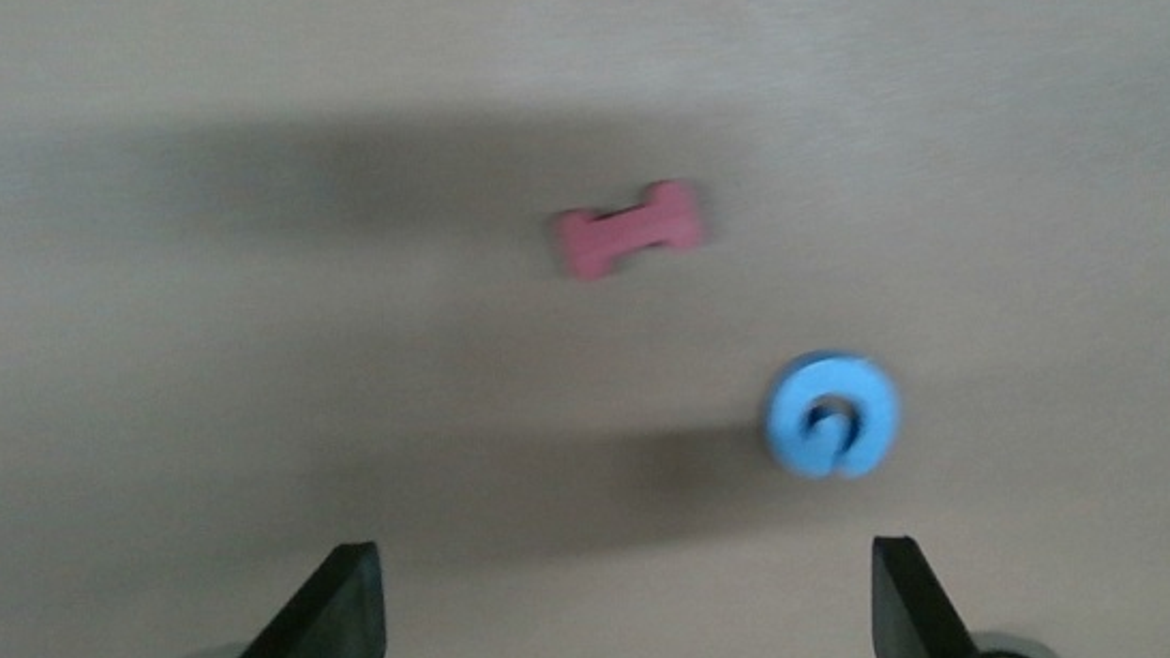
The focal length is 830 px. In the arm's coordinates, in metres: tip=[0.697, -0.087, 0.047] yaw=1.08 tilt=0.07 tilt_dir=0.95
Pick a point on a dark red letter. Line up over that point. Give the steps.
Dark red letter: pixel (628, 232)
Going straight down, the gripper lands at: (626, 457)
Error right in the image ~ 0.002 m
Error up in the image ~ 0.059 m
Image right, in the arm's axes = (cos(yaw), sin(yaw)) = (cos(1.08), sin(1.08)) = (0.471, 0.882)
Image up, in the arm's axes = (-sin(yaw), cos(yaw)) = (-0.882, 0.471)
Move = error right * image right + error up * image up = 0.002 * (0.471, 0.882) + 0.059 * (-0.882, 0.471) = (-0.051, 0.030) m
New position = tip + move = (0.697, -0.087) + (-0.051, 0.030) = (0.646, -0.057) m
Distance to move = sqrt((-0.051)**2 + 0.030**2) = 0.059 m
Lined up already (within 0.02 m)? 0.059 >= 0.02, so no
